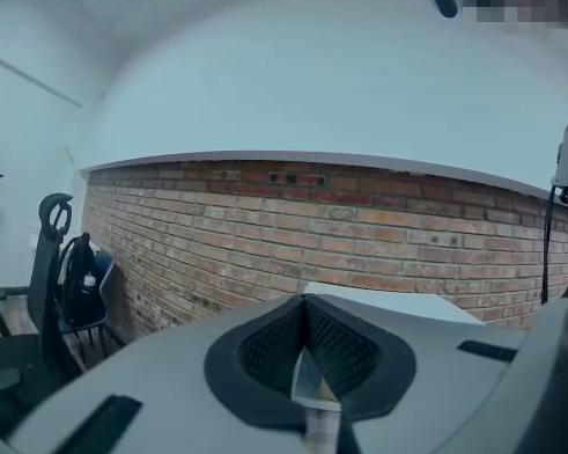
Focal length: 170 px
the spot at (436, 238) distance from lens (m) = 0.502
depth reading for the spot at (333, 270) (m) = 0.602
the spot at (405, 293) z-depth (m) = 0.523
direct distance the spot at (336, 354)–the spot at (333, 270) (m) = 0.553
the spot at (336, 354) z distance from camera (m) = 0.078
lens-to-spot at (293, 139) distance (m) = 0.532
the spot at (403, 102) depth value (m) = 0.435
